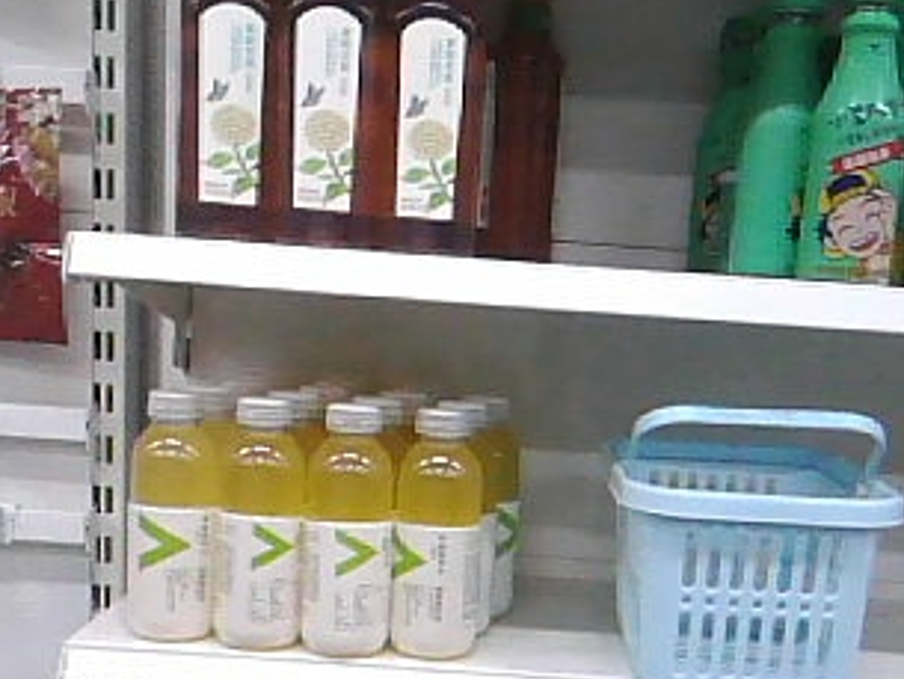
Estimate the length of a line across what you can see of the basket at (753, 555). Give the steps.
Physical span ≈ 17.4 cm
Edges: (621, 551), (873, 559)
Apparent span = √((873 - 621)² + (559 - 551)²) = 252 px
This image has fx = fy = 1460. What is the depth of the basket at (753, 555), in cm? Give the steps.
Depth = focal length · physical span / apparent span = 1460 · 17.4 / 252 = 100.8 cm
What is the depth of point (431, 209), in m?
1.05
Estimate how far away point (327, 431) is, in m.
1.09
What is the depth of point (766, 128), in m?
1.07
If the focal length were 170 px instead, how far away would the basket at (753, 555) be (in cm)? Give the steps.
Depth = focal length · physical span / apparent span = 170 · 17.4 / 252 = 11.7 cm
